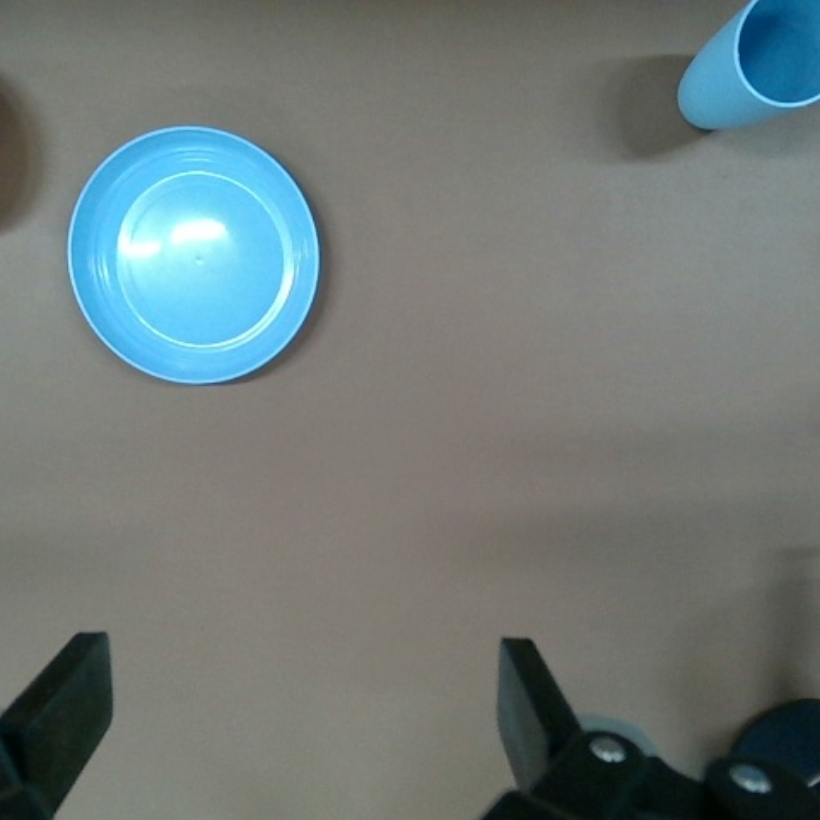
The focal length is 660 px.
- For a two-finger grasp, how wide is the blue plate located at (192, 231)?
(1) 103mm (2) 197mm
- 2
